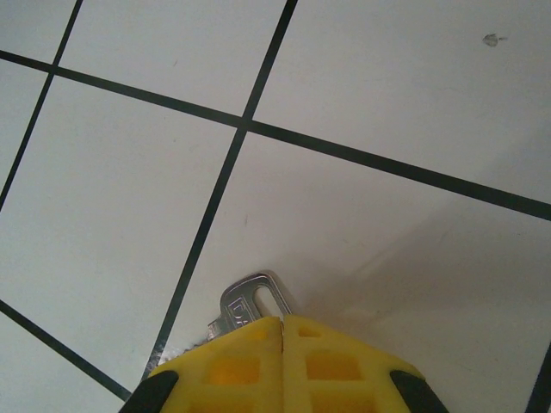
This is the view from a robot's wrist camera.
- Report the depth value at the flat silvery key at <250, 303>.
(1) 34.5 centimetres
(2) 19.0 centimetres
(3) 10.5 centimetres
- 3
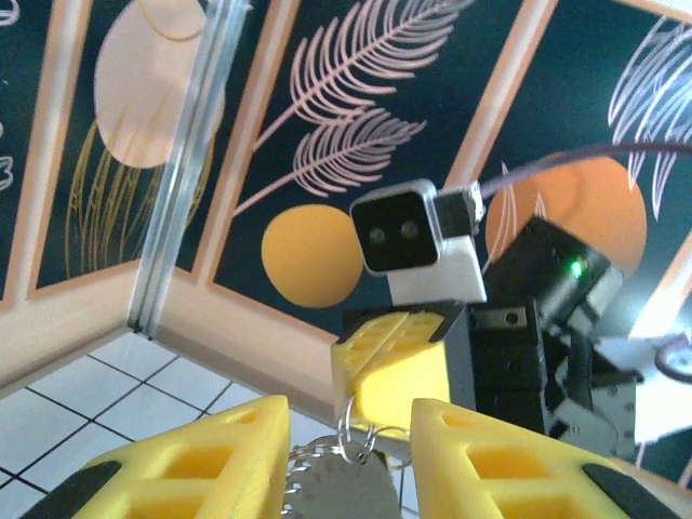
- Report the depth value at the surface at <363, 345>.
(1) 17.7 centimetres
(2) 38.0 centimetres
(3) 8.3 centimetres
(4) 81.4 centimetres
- 1
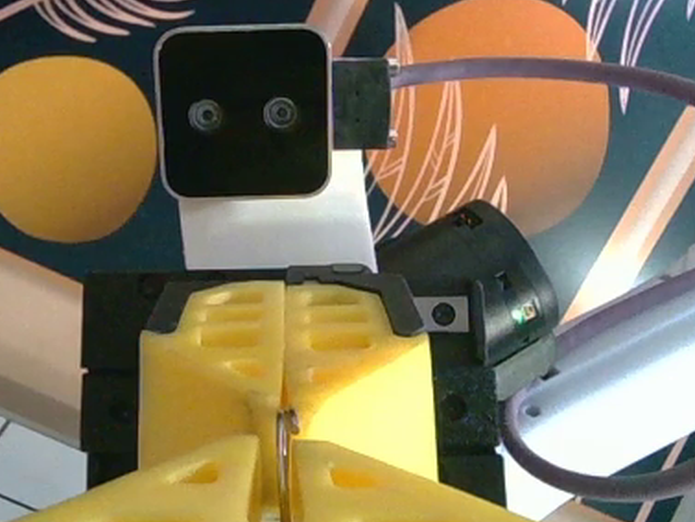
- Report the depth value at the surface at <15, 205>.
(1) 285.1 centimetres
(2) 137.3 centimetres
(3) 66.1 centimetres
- 3
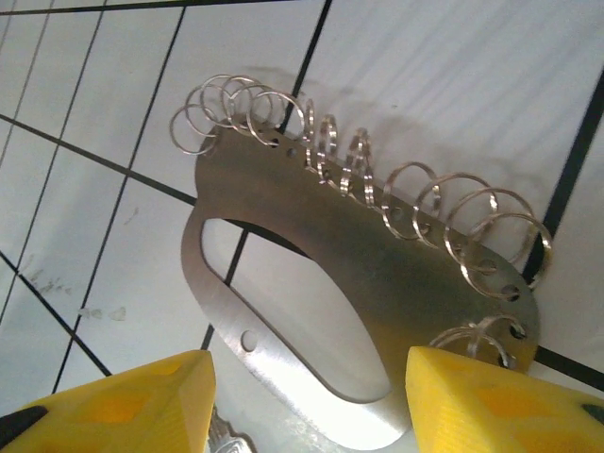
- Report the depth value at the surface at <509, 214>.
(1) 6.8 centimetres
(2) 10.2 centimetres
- 2
